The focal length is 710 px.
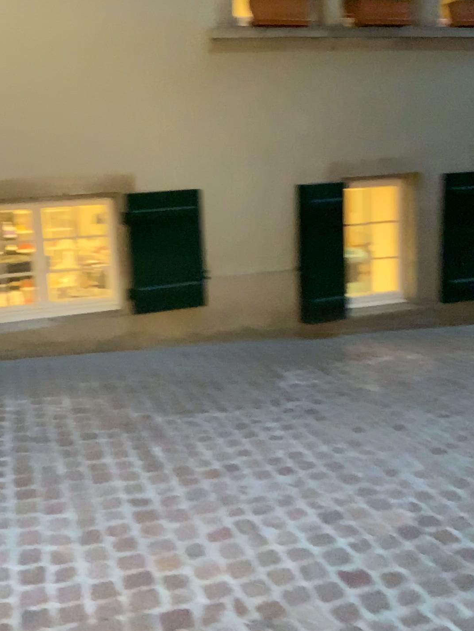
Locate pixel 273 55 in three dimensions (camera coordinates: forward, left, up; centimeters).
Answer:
(488, -26, 182)

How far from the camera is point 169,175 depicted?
15.9 ft

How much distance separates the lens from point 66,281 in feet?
16.3

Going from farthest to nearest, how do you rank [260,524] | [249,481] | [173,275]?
[173,275], [249,481], [260,524]

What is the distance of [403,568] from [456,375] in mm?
2221

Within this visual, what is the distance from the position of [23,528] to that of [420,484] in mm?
1556

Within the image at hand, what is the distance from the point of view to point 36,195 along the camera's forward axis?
454 centimetres

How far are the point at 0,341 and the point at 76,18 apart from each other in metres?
2.15

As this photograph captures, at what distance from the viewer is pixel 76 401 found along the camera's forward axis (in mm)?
3846

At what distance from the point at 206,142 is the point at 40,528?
304 centimetres

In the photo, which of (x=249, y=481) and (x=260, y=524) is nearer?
(x=260, y=524)

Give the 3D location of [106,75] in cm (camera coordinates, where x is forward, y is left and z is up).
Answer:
(455, 85, 157)

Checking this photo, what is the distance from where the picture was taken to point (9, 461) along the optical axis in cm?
312

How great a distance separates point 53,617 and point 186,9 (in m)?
3.83

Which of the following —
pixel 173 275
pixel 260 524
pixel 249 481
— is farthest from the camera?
pixel 173 275

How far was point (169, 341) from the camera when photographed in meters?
4.95

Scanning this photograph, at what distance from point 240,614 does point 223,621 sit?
57 millimetres

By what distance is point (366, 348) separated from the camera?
498cm

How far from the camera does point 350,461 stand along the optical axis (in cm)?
317

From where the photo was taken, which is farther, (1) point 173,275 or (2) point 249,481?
(1) point 173,275

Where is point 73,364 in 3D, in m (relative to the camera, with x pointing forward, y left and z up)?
(4.47, 1.02, -0.31)

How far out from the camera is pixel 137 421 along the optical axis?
11.8ft
